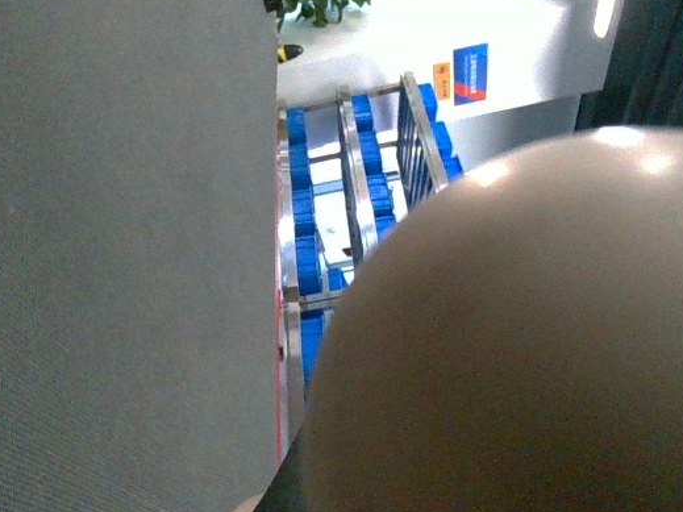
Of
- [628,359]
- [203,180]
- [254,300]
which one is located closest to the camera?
[628,359]

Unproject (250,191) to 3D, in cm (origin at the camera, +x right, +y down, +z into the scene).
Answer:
(-12.4, -9.0, 72.0)

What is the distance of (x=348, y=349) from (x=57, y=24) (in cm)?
31.9

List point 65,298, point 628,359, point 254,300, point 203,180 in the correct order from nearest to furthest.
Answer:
point 628,359 < point 65,298 < point 203,180 < point 254,300

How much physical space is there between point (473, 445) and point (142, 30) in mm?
466

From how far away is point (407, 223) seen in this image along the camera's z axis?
82 millimetres

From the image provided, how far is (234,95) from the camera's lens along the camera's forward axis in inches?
28.34

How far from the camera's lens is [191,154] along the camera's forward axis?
500mm

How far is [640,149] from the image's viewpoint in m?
0.072

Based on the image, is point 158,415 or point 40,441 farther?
point 158,415

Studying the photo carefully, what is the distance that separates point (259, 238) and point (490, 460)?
67.6 cm

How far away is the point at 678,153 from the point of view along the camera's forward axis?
6.9 centimetres

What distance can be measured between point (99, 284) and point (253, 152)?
1.660 ft

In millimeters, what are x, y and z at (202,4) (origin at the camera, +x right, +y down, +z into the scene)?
(-170, -308, 632)

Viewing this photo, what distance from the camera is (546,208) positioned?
68mm

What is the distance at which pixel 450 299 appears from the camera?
0.068 meters

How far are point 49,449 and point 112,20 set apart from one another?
0.301 m

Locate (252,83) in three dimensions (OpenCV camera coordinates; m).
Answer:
(-0.145, -0.282, 0.849)

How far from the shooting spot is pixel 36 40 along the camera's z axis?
0.917 feet

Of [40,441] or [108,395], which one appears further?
[108,395]

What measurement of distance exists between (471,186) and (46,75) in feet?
0.943

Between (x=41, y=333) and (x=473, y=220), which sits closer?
(x=473, y=220)

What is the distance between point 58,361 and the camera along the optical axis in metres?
0.251
